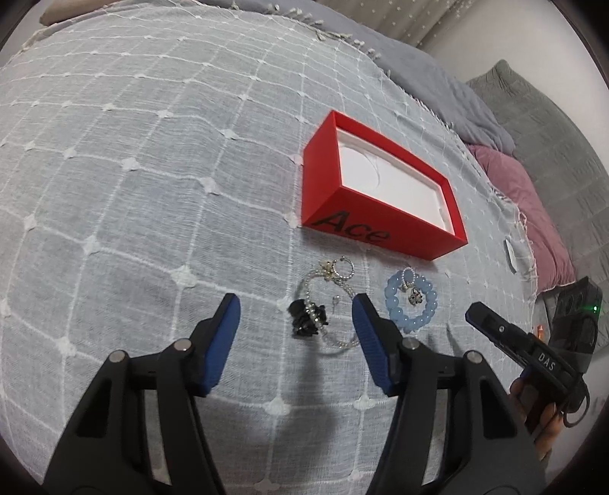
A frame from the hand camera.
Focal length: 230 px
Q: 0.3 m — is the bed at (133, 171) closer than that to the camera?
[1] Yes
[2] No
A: 1
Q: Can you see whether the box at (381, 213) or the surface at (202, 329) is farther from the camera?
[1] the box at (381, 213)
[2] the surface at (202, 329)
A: 1
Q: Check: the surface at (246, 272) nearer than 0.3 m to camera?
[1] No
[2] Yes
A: 2
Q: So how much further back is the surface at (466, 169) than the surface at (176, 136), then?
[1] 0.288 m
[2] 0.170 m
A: 1
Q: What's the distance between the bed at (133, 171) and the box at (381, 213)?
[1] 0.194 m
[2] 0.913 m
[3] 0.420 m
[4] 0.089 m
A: 1
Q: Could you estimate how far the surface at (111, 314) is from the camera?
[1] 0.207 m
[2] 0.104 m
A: 2
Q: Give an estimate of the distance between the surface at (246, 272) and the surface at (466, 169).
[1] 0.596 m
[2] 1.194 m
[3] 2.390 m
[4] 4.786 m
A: 1
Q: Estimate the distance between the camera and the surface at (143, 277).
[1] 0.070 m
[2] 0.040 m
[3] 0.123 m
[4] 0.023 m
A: 3
